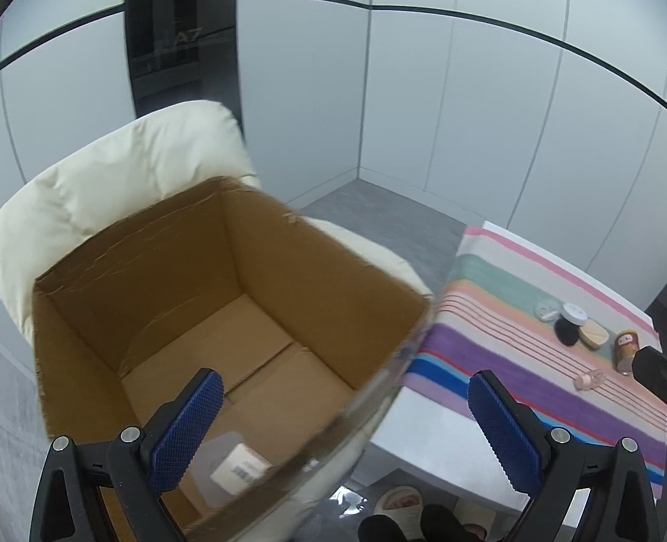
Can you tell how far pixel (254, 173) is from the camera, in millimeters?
494 mm
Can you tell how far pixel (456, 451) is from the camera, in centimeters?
26.1 cm
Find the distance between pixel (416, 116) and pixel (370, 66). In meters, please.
0.360 m
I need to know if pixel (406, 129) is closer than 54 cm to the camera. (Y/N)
N
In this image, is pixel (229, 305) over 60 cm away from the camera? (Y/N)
N
